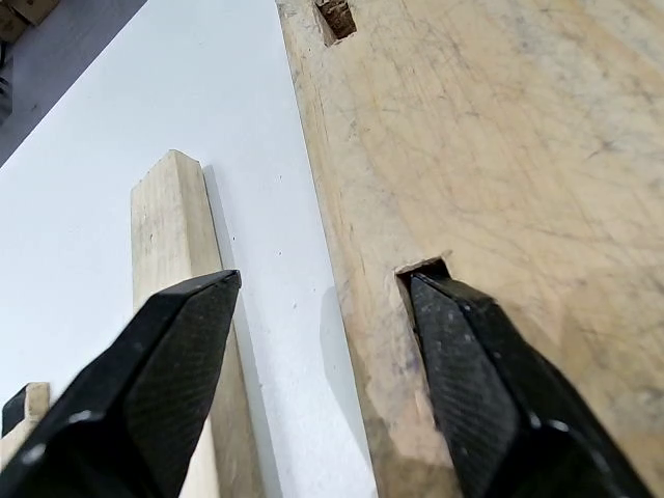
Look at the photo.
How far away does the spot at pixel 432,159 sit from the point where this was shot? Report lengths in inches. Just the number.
4.1
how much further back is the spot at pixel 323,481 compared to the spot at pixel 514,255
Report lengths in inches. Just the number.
0.8
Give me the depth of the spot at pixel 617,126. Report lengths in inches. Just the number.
3.5
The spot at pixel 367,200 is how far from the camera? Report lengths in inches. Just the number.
4.2
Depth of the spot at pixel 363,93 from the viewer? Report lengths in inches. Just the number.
4.8
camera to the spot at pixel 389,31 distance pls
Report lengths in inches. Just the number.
5.0
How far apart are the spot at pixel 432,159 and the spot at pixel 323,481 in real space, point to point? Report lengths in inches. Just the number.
4.6
